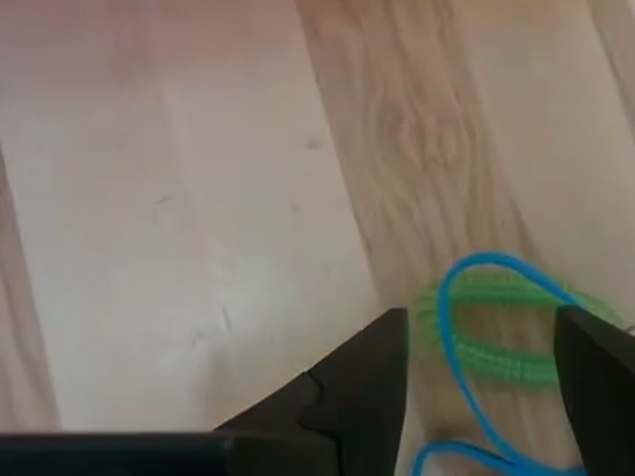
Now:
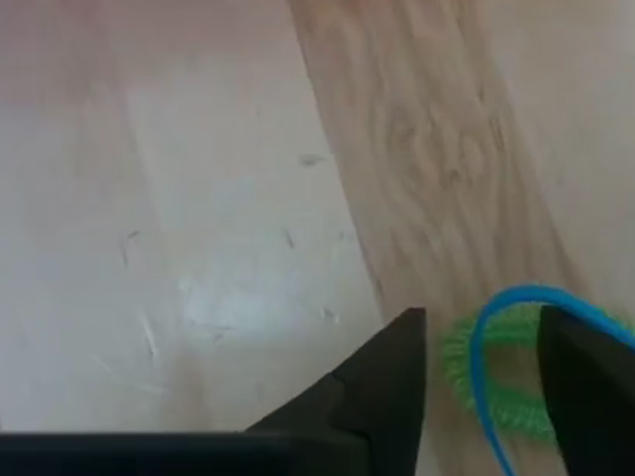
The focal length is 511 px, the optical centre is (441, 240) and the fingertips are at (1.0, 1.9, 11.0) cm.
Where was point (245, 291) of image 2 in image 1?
[259, 250]
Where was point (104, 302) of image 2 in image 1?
[139, 258]
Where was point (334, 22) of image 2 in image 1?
[336, 31]
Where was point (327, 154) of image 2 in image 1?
[328, 140]
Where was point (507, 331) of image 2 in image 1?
[473, 291]
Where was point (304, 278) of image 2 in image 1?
[307, 240]
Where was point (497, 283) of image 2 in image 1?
[466, 248]
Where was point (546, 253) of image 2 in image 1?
[507, 225]
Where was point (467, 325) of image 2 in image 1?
[439, 284]
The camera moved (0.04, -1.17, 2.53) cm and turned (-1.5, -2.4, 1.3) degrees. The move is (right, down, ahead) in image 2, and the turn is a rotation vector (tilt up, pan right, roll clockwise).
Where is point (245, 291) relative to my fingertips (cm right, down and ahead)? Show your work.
Match in image 1: (259, 250)
Lens distortion: small
With the camera's turn undone = (259, 250) rotated by (1.5, 2.4, -1.3) degrees = (283, 240)
Shift in y = 240 - 291 = -51 px
Pixels from centre = 240 - 240 = 0 px
Depth = (focal length * move down - pixels from centre * move ahead) / shift = (511 * (-1.17) - 0 * 2.53) / (-51) = (-597.87 - 0) / (-51) = -597.87 / (-51) = 11.7 cm
Right of the camera = (x - centre x) * depth / focal length = (245 - 441) * 11.7 / 511 = -4.5 cm
Down from the camera = (y - centre y) * depth / focal length = (291 - 240) * 11.7 / 511 = 1.2 cm
Offset = (right, down, depth) - fingertips = (-4.5, 1.2, 11.7) - (1.0, 1.9, 11.0) = (-5.5, -0.7, 0.7) cm
If I closed now, would that point be between the fingertips? no
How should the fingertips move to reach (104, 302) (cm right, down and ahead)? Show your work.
Match in image 1: (139, 258)
Lens distortion: small
With the camera's turn undone = (139, 258) rotated by (1.5, 2.4, -1.3) degrees = (168, 251)
Shift in x = 168 - 104 = 64 px
Pixels from centre = 168 - 441 = -273 px
Depth = (focal length * move right - pixels from centre * move ahead) / shift = (511 * 0.04 - (-273) * 2.53) / 64 = (20.44 - (-690.69)) / 64 = 711.13 / 64 = 11.1 cm
Right of the camera = (x - centre x) * depth / focal length = (104 - 441) * 11.1 / 511 = -7.3 cm
Down from the camera = (y - centre y) * depth / focal length = (302 - 240) * 11.1 / 511 = 1.3 cm
Offset = (right, down, depth) - fingertips = (-7.3, 1.3, 11.1) - (1.0, 1.9, 11.0) = (-8.3, -0.6, 0.1) cm
If I closed now, would that point be between the fingertips? no
